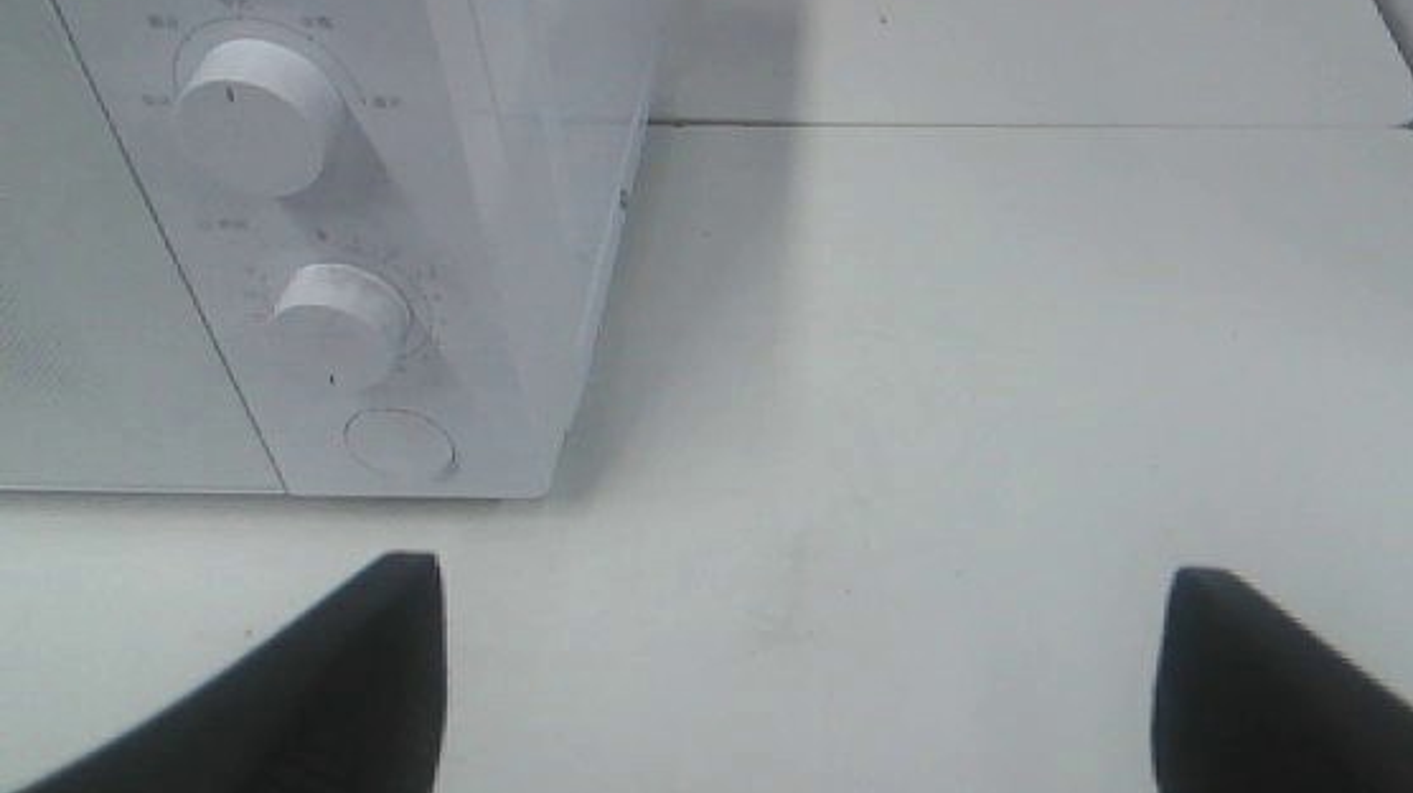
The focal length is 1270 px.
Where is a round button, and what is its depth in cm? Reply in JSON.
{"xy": [263, 118], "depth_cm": 31.1}
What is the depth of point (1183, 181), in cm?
57.8
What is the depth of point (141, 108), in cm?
32.7
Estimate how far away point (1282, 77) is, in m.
0.634
